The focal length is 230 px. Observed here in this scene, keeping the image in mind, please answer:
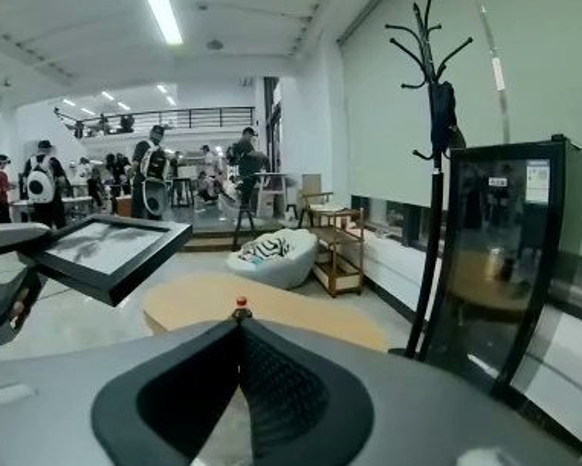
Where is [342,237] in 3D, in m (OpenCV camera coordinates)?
(0.461, 0.044, 2.083)

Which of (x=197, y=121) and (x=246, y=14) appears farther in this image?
(x=197, y=121)

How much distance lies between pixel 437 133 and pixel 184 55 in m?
3.561

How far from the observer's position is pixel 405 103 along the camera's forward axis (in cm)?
164.0

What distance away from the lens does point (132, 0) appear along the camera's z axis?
1.265 meters

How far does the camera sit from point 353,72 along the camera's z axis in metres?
2.205

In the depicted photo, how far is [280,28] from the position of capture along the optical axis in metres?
2.341

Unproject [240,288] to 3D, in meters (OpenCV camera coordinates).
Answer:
(-0.242, 0.276, 1.119)

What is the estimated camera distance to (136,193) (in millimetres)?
2528

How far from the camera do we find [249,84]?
5113 mm

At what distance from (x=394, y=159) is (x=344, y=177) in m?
0.813

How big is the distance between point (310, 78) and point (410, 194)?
219.1cm

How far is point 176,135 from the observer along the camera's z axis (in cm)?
493.2

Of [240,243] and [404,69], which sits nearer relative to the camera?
[404,69]

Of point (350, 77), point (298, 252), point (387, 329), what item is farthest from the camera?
point (350, 77)

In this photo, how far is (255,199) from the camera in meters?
4.121

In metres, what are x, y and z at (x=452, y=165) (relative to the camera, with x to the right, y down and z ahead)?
(0.581, -0.217, 0.742)

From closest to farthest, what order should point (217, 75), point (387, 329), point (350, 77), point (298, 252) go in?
point (387, 329) → point (298, 252) → point (350, 77) → point (217, 75)

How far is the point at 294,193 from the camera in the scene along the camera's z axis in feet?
12.424

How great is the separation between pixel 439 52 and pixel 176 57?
3.372m

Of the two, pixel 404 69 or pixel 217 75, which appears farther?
pixel 217 75

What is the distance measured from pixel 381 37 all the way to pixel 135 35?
2.858 m

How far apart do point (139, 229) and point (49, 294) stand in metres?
2.500
